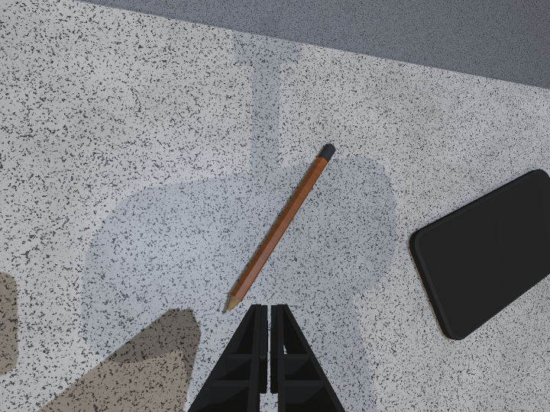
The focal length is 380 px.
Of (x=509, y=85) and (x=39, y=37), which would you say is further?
(x=509, y=85)

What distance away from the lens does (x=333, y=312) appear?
0.736 feet

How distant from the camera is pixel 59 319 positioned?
0.170 metres

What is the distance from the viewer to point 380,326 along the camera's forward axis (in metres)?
0.236

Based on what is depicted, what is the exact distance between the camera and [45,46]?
0.185m

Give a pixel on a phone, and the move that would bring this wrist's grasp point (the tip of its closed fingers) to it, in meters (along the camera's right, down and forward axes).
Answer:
[485, 253], offset (0.149, -0.006, 0.140)

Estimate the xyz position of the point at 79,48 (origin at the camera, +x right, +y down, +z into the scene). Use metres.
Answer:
(-0.097, -0.079, 0.191)

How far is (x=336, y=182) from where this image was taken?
0.239 metres

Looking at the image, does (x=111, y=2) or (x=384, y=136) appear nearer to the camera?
(x=384, y=136)

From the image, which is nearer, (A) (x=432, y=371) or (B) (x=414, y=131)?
(A) (x=432, y=371)

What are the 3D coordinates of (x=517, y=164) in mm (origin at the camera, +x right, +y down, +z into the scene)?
(196, -34, 311)

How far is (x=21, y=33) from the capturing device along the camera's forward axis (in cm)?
18.2

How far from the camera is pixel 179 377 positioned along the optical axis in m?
0.186

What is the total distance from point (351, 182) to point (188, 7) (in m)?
1.200

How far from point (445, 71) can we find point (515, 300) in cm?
18.0

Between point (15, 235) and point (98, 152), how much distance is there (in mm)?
51

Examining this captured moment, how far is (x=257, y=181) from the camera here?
218 millimetres

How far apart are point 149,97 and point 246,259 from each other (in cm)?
10.0

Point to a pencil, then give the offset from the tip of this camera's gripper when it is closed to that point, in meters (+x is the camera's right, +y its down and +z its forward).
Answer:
[279,228], offset (0.005, -0.027, 0.082)
